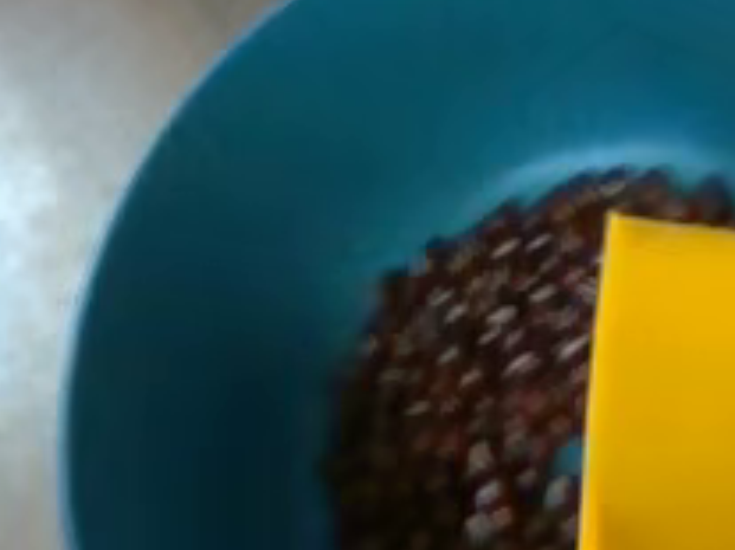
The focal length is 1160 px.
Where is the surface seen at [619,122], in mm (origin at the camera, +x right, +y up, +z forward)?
(52, 31, 237)

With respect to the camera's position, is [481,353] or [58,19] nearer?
[481,353]

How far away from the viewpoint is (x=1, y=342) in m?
0.366

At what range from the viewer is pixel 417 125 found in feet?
0.791

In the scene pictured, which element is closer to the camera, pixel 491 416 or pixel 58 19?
pixel 491 416

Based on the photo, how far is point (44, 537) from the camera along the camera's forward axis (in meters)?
0.341

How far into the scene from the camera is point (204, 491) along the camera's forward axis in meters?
0.233

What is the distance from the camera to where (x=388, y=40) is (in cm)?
22.7

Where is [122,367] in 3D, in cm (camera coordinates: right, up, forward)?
(-4.4, -1.8, 22.7)

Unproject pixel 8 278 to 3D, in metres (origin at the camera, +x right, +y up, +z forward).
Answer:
(-0.102, -0.003, 0.371)

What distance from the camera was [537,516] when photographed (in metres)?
0.230

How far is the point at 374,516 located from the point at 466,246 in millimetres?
61

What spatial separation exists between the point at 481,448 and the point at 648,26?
3.57 inches

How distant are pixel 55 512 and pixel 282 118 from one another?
0.161m

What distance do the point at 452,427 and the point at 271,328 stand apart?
4.3 centimetres

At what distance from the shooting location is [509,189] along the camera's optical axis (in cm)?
25.1

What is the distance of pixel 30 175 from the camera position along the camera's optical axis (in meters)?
0.378

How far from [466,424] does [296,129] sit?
6.8cm

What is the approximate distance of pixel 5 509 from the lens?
35.0 cm

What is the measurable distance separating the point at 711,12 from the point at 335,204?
8.6cm
